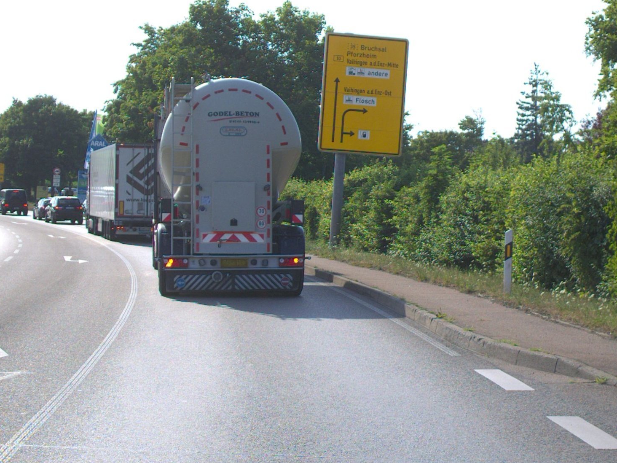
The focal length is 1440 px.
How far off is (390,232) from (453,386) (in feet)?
83.9

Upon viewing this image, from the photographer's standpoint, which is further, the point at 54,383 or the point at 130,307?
the point at 130,307

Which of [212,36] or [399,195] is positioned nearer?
[399,195]

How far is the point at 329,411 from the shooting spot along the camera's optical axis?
36.9ft

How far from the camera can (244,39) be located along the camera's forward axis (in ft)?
254

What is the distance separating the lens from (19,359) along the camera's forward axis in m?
14.8

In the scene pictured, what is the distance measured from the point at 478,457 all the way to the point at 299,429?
1563mm

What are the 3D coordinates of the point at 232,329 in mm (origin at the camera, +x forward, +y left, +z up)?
(18543, 981, -1252)

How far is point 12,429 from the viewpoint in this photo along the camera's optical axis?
10.1 metres

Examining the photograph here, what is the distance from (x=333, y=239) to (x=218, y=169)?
24751 mm

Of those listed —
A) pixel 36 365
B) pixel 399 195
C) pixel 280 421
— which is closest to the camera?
pixel 280 421

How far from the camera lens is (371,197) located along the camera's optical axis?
40.6 metres

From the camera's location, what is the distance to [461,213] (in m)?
32.7

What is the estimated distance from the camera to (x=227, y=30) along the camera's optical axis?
7797cm

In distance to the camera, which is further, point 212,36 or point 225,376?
point 212,36

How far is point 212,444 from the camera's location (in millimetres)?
9585

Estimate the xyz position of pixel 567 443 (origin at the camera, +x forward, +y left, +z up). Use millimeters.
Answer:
(9824, -1764, -1436)

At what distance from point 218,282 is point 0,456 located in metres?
15.3

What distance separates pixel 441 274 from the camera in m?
28.5

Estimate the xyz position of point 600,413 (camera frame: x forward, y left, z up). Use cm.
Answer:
(1131, -229, -142)

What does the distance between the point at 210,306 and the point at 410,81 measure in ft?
71.1

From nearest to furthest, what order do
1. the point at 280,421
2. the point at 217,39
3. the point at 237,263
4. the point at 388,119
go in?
the point at 280,421 < the point at 237,263 < the point at 388,119 < the point at 217,39

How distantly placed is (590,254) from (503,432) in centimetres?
1196
